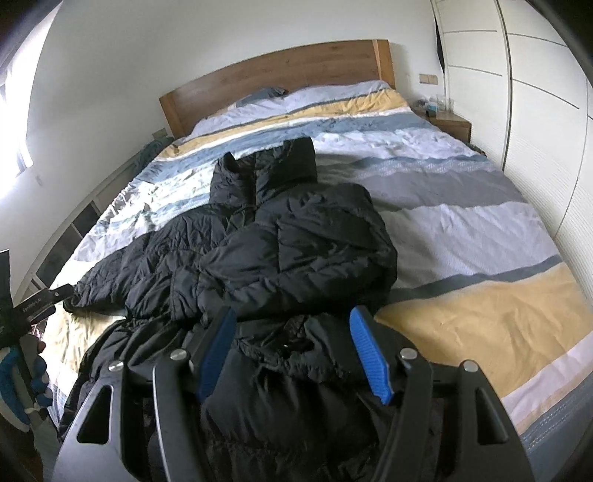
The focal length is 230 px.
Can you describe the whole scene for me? You are in a bedroom with a bed that has a wooden headboard and striped bedding in white, grey and yellow. A black puffer coat is spread out on the bed, with two blue-padded gripper fingers in front of it. Another gripper is at the left edge, and there are white panelled doors on the right.
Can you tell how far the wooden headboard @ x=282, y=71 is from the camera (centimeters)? 127.1 centimetres
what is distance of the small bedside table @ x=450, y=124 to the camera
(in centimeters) 111.4 centimetres
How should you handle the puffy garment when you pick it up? Grip a thick fold of the fabric gently and lift slowly, so the thin quilted shell doesn't snag or tear.
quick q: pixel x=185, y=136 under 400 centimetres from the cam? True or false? True
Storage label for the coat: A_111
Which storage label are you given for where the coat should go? The coat should go to the spot labelled A_111.
